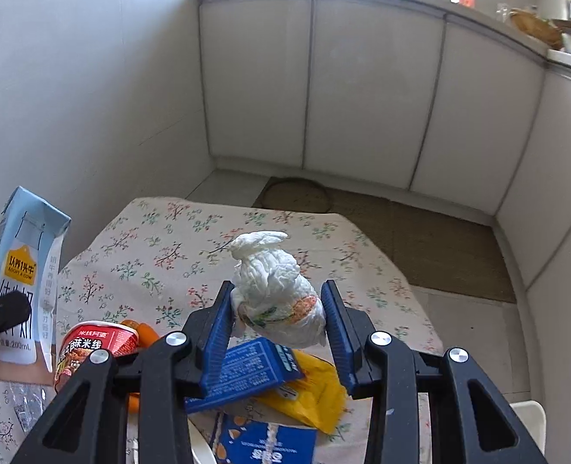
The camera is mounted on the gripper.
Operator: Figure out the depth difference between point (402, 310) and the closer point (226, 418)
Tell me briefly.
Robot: About 6.4 in further away.
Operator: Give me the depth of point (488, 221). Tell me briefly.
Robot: It's roughly 33.3 in from the lens.
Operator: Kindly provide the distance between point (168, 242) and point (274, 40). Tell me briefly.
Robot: roughly 27.2 in
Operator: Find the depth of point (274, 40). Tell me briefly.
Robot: That's 26.6 in.
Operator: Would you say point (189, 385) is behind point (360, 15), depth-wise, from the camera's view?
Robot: no
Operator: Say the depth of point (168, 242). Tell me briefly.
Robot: It's roughly 16.0 in from the lens.
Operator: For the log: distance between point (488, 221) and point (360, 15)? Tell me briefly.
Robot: It comes to 34.9 in.
